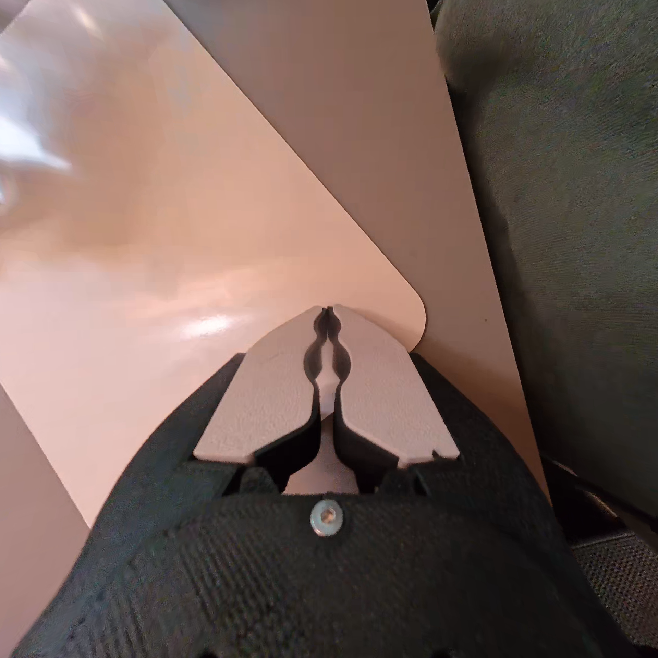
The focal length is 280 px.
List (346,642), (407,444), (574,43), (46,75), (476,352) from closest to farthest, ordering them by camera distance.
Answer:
(346,642) < (407,444) < (574,43) < (476,352) < (46,75)

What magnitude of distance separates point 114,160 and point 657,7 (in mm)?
237

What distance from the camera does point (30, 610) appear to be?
0.549 ft

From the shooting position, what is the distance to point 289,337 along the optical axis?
10.3 centimetres

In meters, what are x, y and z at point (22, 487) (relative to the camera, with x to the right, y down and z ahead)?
(-0.189, 0.098, 0.170)

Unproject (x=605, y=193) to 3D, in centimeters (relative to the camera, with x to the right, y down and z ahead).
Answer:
(9.1, -4.5, 9.1)

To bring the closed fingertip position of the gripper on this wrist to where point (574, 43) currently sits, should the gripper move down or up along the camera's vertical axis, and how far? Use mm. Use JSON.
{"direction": "up", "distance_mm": 83}

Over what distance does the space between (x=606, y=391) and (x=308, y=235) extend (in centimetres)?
14.6

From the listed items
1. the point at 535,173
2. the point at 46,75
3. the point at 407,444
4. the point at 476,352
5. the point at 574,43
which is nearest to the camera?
the point at 407,444

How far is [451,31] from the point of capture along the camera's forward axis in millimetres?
131

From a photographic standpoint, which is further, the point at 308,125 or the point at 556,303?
the point at 308,125

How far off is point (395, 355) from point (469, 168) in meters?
0.116

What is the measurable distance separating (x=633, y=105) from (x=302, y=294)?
0.133 metres

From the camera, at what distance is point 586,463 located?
123 mm

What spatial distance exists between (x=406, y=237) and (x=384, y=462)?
0.377ft

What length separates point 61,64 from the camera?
17.5 cm

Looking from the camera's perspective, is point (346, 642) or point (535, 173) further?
point (535, 173)

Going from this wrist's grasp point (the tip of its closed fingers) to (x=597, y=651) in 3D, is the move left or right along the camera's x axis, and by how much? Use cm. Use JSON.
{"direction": "right", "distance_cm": 3.7}

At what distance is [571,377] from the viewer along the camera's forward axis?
0.382 ft

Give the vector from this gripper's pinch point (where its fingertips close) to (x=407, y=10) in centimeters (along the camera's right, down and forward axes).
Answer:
(4.2, -16.1, 0.3)

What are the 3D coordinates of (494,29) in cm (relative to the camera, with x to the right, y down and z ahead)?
(6.6, -12.0, 11.1)

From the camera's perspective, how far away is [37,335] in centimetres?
17.2

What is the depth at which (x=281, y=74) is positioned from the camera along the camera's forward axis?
15.5 cm

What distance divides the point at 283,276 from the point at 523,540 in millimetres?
136

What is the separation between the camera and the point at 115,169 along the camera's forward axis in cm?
16.8

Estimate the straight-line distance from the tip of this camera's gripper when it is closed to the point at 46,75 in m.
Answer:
0.238
